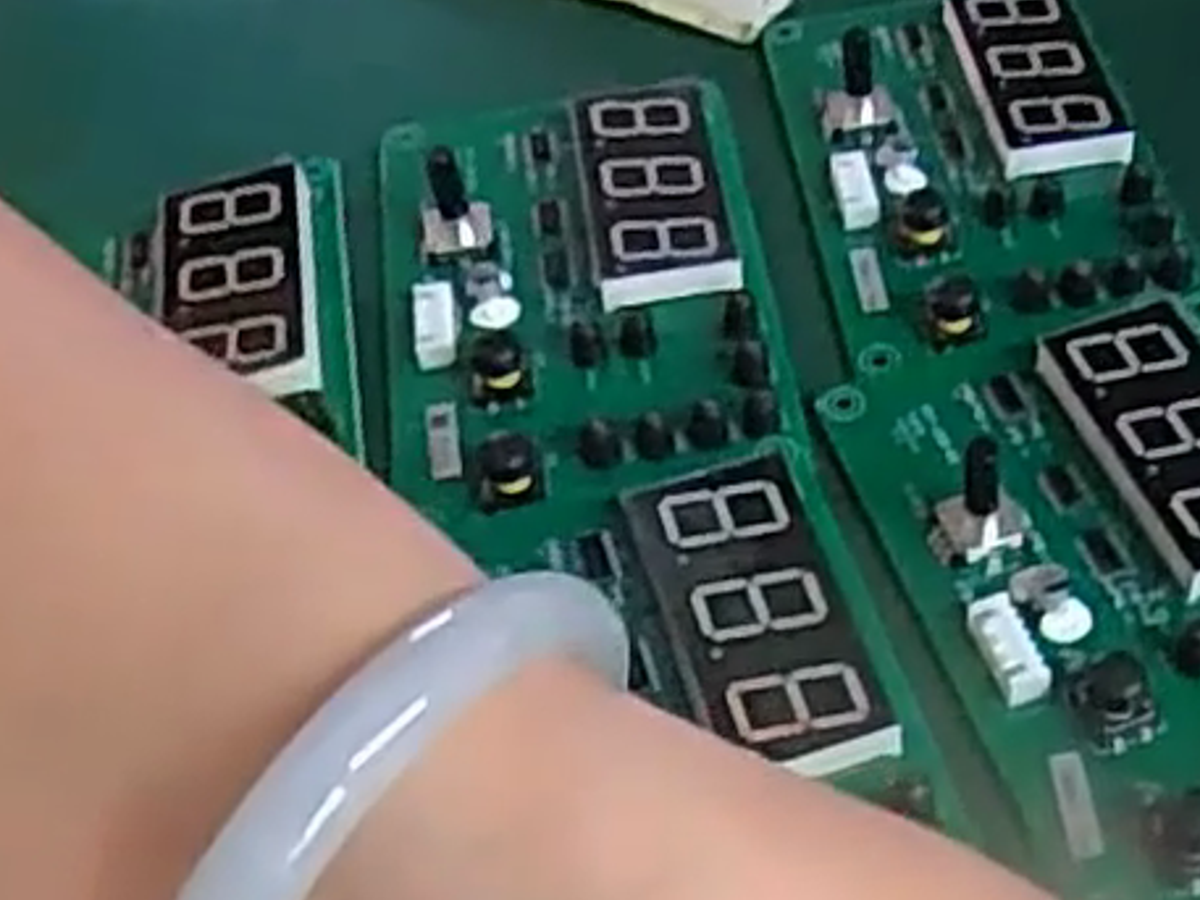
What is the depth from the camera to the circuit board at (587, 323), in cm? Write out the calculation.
Opposite edges: (563, 101), (563, 560)
Actual span across the line of sight ≈ 9.2 cm
Span in the image = 560 - 101 = 459 px
Focal length ≈ 1770 px
Distance = focal length × actual span / span in the image = 1770 × 9.2 / 459 = 35.5 cm
